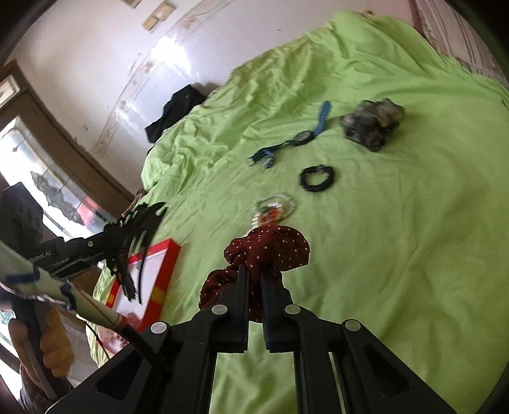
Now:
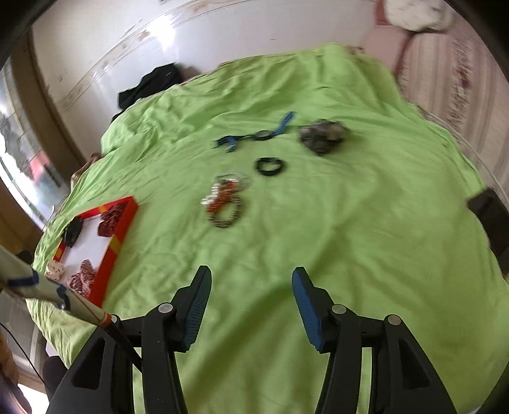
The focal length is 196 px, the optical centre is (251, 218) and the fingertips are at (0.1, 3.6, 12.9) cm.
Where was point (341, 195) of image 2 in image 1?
[415, 205]
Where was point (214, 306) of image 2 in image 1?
[256, 382]
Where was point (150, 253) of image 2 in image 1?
[193, 305]
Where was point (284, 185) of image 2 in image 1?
[339, 202]
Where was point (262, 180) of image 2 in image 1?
[310, 199]
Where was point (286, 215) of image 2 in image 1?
[346, 250]
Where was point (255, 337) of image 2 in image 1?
out of view
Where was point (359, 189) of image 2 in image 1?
[435, 191]
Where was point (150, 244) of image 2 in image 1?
[193, 294]
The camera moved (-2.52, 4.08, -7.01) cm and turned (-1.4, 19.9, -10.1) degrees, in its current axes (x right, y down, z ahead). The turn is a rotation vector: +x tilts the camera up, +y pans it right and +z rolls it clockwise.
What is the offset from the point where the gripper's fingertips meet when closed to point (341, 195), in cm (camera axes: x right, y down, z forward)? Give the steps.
Match in image 1: (415, 205)
Lens distortion: too large to triangulate
Estimated depth: about 25.7 cm
Right of the camera: about 12.9 cm
Down from the camera: about -3.3 cm
Offset = (right, down, depth) - fingertips = (12.9, -3.3, 25.7) - (0.1, 3.6, 12.9) = (12.8, -6.9, 12.8) cm
Is that point where the fingertips would close? no
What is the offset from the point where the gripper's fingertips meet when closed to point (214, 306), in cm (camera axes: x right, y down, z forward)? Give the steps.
Match in image 1: (256, 382)
Lens distortion: too large to triangulate
Estimated depth: about 19.6 cm
Right of the camera: about -4.0 cm
Down from the camera: about 9.6 cm
Offset = (right, down, depth) - fingertips = (-4.0, 9.6, 19.6) - (0.1, 3.6, 12.9) = (-4.1, 6.0, 6.7) cm
Is that point where the fingertips would close? no
